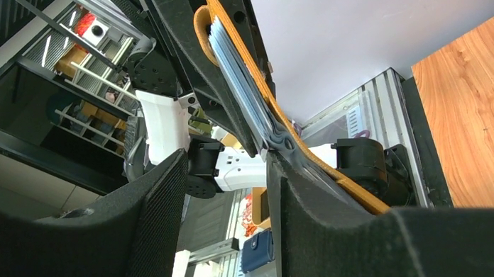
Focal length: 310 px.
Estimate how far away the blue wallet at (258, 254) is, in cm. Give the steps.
Physical size ~ 7.0 cm
Opposite edges: (250, 238), (263, 264)
Apparent size = sqrt((263 - 250)**2 + (264 - 238)**2) = 29 px
Depth = focal length * physical size / apparent size = 310 * 7.0 / 29 = 74.8 cm
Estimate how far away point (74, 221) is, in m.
0.056
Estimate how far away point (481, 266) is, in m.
0.030
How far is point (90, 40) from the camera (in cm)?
68.1
